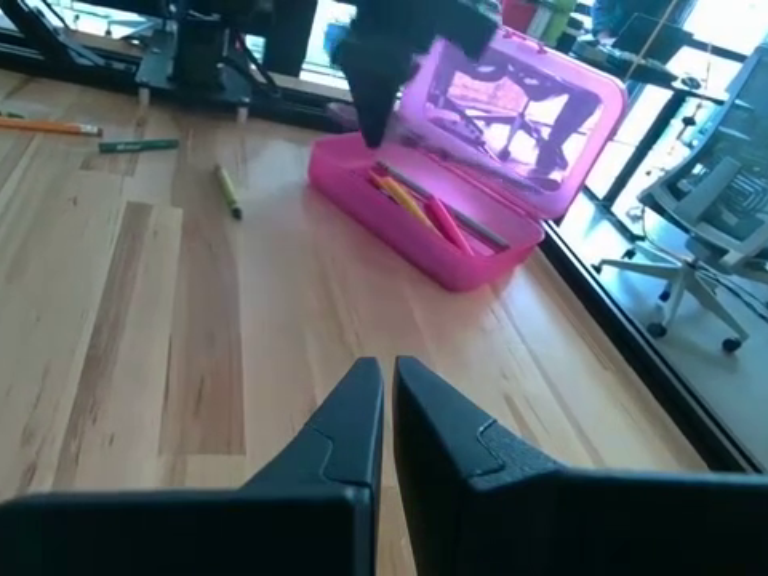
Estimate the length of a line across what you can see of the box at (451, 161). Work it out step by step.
Real size ≈ 21.3 cm
Edge pixels: (389, 243), (540, 45)
Apparent size = sqrt((540 - 389)^2 + (243 - 45)^2) = 249 px
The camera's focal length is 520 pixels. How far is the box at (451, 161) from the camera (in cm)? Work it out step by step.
Depth = focal length * real size / apparent size = 520 * 21.3 / 249 = 44.5 cm
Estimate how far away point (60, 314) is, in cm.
30.7
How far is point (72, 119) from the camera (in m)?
0.49
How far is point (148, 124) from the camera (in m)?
0.53
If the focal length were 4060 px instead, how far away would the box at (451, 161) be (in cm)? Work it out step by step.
Depth = focal length * real size / apparent size = 4060 * 21.3 / 249 = 347.3 cm
